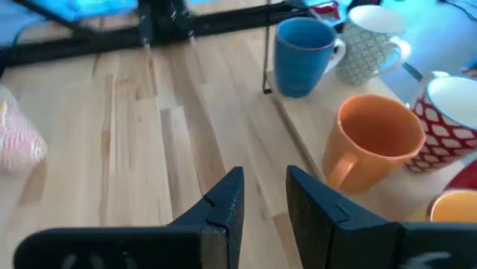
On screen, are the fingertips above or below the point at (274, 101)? below
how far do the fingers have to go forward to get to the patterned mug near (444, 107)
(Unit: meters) 0.152
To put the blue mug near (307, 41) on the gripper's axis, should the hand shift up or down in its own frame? up
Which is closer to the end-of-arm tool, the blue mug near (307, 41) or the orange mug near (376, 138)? orange mug
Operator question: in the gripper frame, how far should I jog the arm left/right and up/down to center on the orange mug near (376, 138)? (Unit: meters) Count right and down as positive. 0.157, 0.055
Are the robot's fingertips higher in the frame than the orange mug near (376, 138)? no
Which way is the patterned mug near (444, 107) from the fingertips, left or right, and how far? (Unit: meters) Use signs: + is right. 0.202
